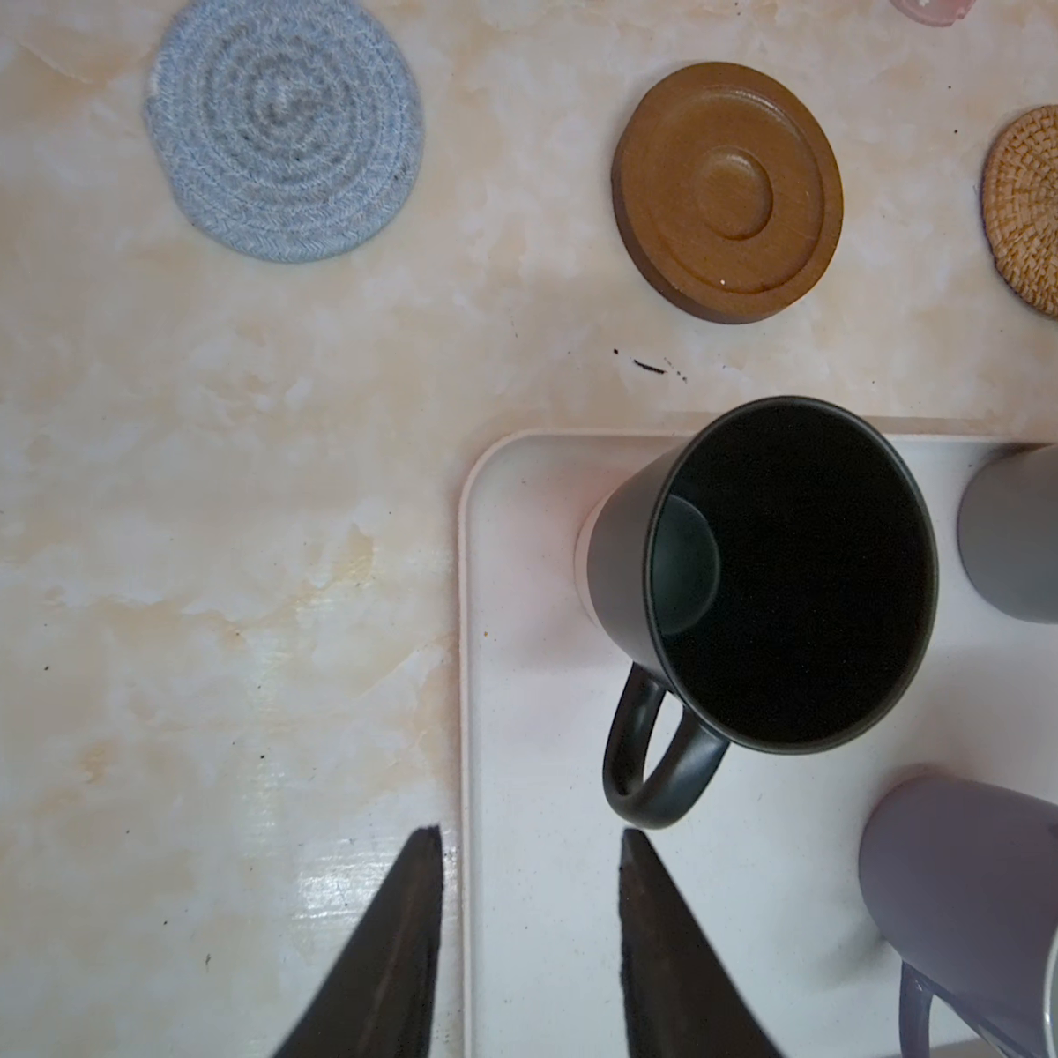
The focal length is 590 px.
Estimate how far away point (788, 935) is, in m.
0.261
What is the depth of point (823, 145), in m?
0.276
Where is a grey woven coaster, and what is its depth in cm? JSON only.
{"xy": [285, 127], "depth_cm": 23.6}
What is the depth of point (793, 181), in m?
0.274
